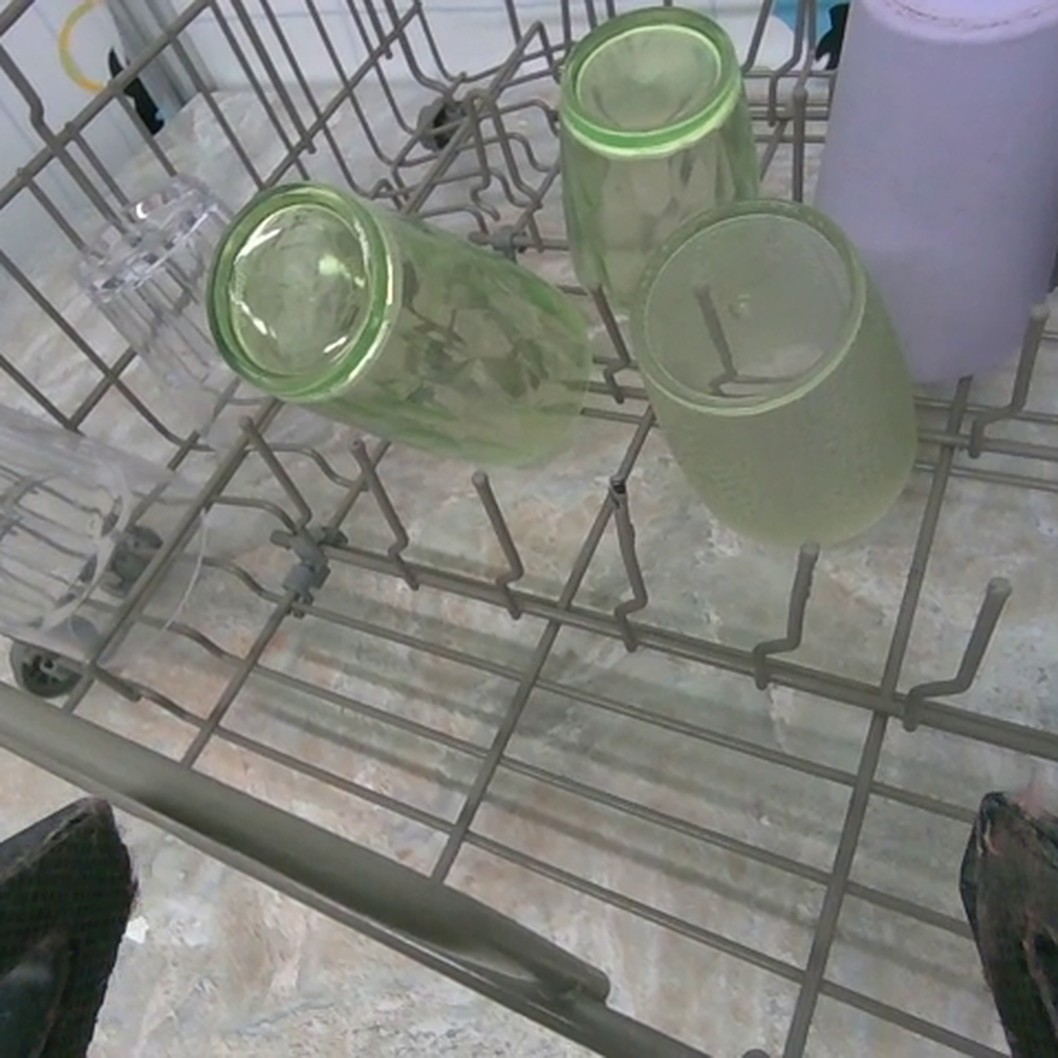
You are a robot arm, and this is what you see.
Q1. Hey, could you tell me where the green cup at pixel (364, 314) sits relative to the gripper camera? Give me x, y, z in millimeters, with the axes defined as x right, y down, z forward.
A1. (-46, -61, 244)

